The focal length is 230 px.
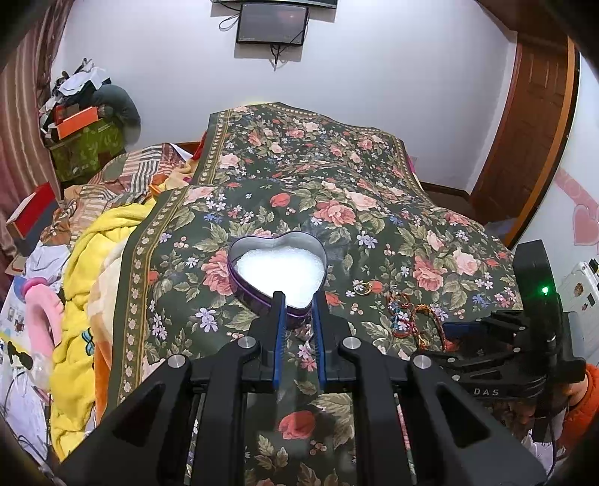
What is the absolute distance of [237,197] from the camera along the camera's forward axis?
328 millimetres

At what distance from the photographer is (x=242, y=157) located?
21.63 inches

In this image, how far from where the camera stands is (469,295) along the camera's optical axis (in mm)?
236

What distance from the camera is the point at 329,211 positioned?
0.311 m

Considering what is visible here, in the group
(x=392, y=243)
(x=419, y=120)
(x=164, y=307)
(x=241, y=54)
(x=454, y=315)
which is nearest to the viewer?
(x=164, y=307)

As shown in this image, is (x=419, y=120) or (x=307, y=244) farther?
(x=419, y=120)

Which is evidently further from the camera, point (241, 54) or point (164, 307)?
point (241, 54)

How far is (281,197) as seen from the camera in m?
0.320

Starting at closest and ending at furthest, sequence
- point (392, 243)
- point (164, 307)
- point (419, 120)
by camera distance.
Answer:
point (164, 307), point (392, 243), point (419, 120)

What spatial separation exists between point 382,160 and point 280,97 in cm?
93.1

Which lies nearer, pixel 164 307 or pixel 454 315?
pixel 164 307

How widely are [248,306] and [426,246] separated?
26.5 centimetres

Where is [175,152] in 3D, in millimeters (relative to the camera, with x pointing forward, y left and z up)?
(829, 538, 379)

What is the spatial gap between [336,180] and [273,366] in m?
0.436

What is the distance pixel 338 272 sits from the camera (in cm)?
26.6

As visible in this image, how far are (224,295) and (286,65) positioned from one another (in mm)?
1471

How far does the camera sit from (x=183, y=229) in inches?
10.41

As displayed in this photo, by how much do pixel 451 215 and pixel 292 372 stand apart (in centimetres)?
39.2

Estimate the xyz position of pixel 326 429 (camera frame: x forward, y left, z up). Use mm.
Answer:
(130, -20, -143)

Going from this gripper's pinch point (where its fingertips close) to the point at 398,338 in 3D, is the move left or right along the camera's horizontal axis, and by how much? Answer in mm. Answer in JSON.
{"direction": "right", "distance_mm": 100}

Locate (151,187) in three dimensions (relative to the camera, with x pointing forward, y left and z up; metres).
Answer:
(0.359, 0.281, 0.099)

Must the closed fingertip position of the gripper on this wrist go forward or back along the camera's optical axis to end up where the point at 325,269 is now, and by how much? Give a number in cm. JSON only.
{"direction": "forward", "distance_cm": 9.2}

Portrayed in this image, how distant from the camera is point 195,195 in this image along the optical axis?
12.73 inches

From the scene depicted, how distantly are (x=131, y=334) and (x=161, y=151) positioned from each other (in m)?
0.902

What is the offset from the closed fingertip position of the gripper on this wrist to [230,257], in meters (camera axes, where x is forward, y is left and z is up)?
(0.082, 0.067, 0.019)

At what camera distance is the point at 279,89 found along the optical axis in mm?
1247

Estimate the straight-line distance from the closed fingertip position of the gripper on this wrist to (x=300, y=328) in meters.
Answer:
0.088
